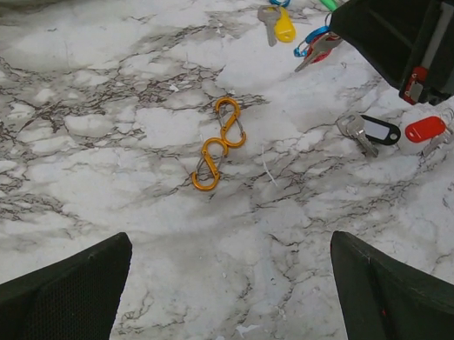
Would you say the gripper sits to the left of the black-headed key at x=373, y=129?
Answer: Yes.
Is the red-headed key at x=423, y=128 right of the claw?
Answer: Yes.
